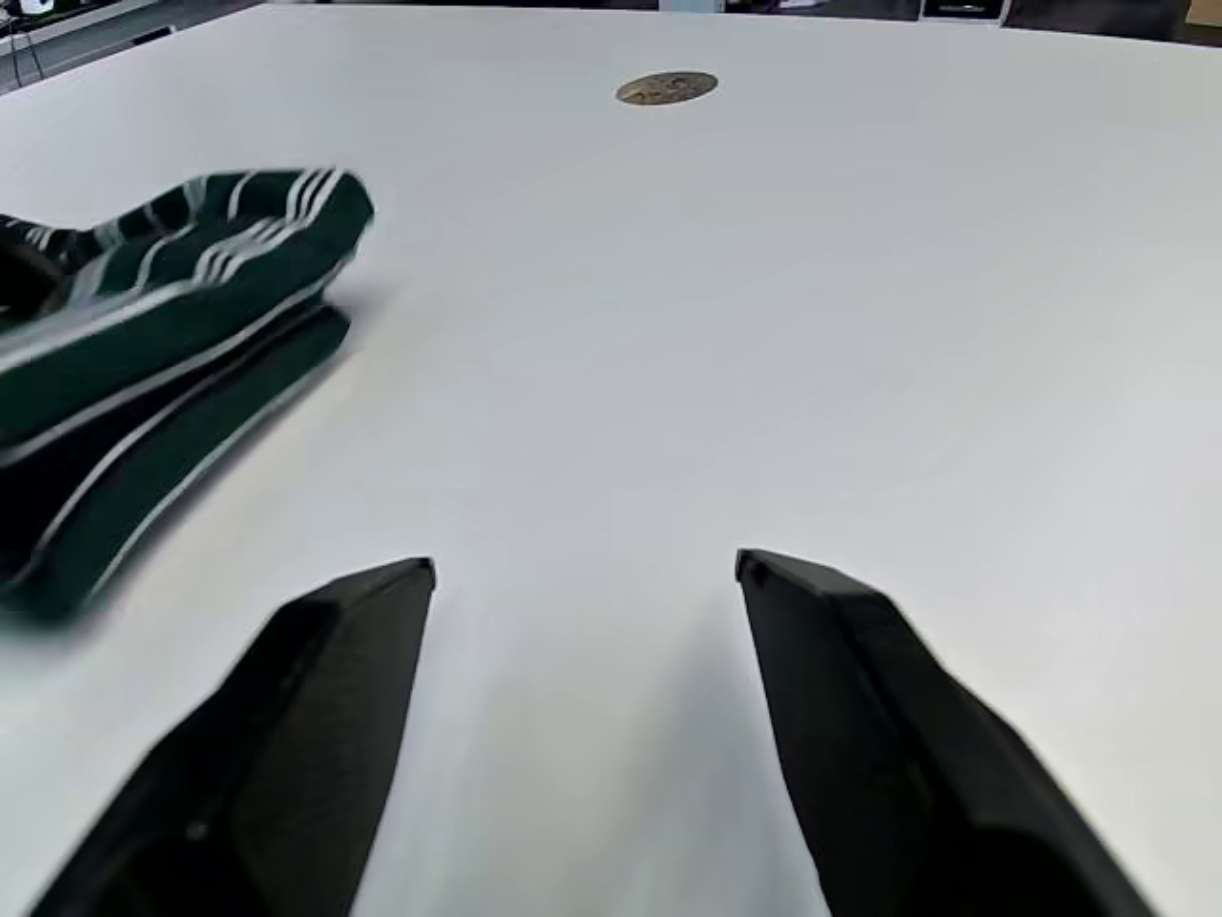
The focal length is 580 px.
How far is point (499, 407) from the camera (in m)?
0.166
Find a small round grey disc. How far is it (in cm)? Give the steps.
Position in the image: (684, 85)
Endpoints: (617, 94), (717, 83)
Apparent span = sqrt((717 - 617)^2 + (94 - 83)^2) = 101 px
Real span ≈ 5.3 cm
Depth = focal length * real span / apparent span = 580 * 5.3 / 101 = 30.4 cm
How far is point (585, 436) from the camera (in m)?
0.155
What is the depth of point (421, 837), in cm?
9.8
